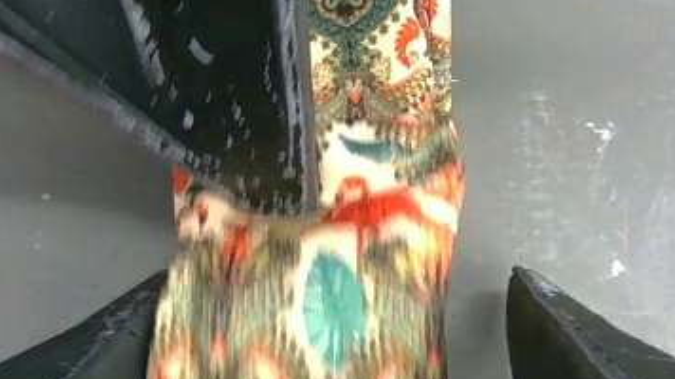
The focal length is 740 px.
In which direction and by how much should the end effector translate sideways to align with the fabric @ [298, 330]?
left by 0.7 centimetres
